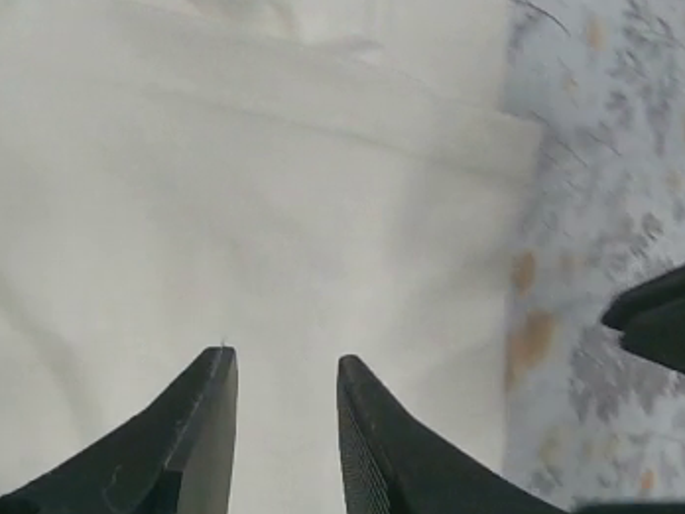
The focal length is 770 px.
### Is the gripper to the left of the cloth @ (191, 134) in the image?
no

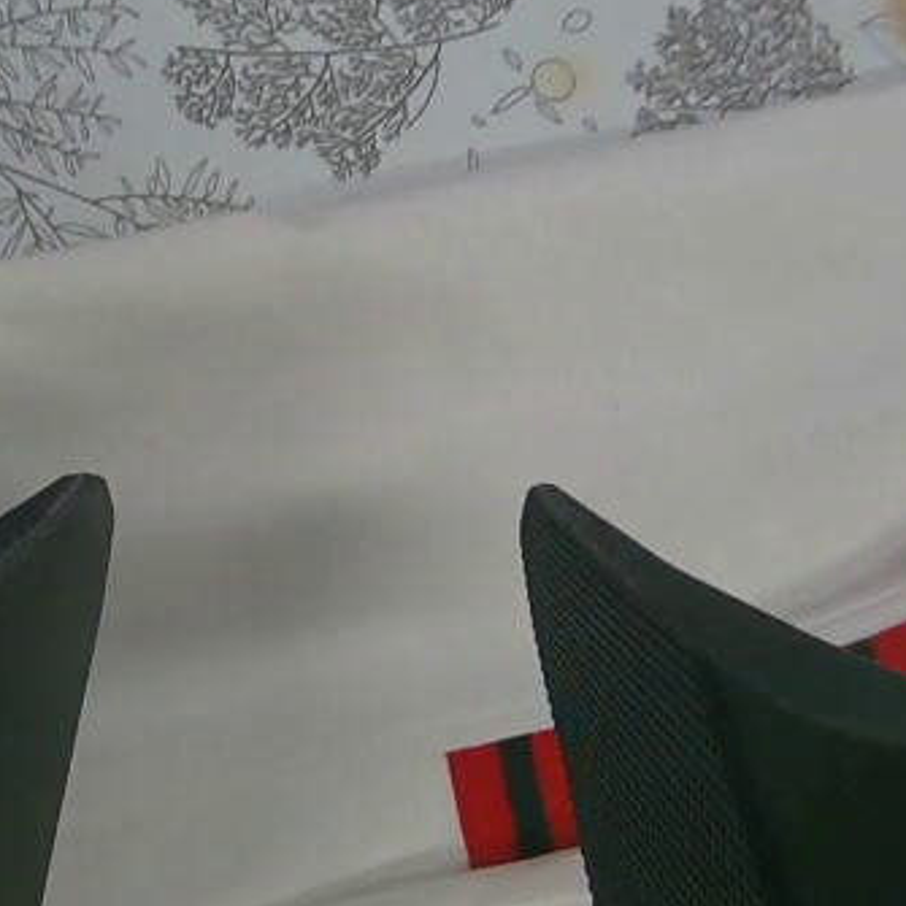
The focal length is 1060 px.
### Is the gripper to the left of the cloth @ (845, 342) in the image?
yes

